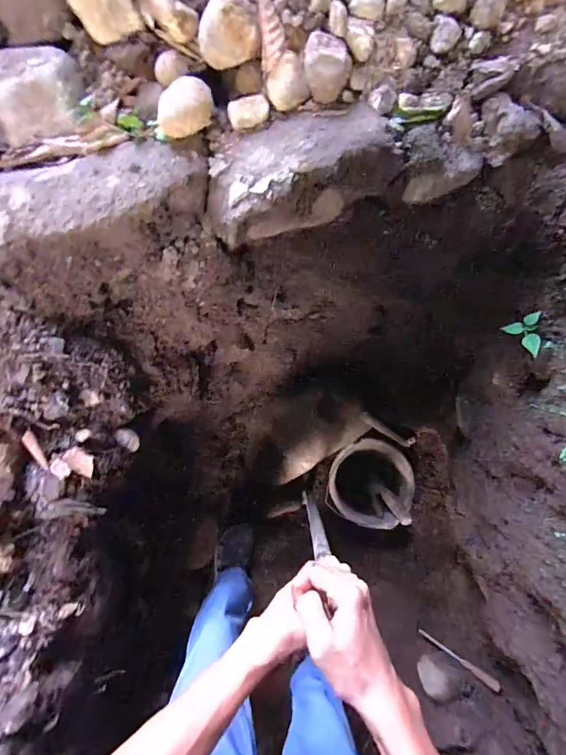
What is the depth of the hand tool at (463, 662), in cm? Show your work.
Opposite edges: (419, 628), (501, 691)
Physical size across the line of sight ≈ 27.0 cm
Size in pixels = √((501 − 419)² + (691 − 628)²) = 103 px
Focal length ≈ 400 px
Distance = focal length × physical size / size in pixels = 400 × 27.0 / 103 = 104.9 cm
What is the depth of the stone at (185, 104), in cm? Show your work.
Opposite edges: (184, 75), (184, 138)
Physical size across the line of sight ≈ 8.0 cm
Size in pixels = 138 − 75 = 63 px
Distance = focal length × physical size / size in pixels = 400 × 8.0 / 63 = 50.8 cm
